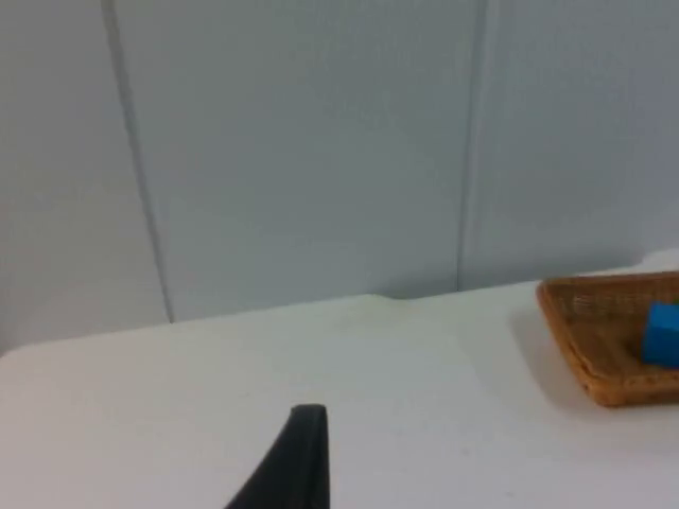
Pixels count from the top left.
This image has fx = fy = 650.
Along the viewing direction, how far away is the spot at pixel 335,257? I need it in inches. Just the number.
Answer: 34.5
From the camera, how far is the spot at pixel 238,309? I need it in inches. Just the number.
Answer: 34.9
I need to know if the spot at pixel 189,294 is closer than 20 inches to the camera. (Y/N)
Answer: N
Would you say the spot at pixel 221,159 sits under 72 inches away from the camera? (Y/N)
Answer: Y
Is the spot at pixel 107,469 farther from the camera than the spot at pixel 401,339, or is it the other way around?
Answer: spot at pixel 401,339
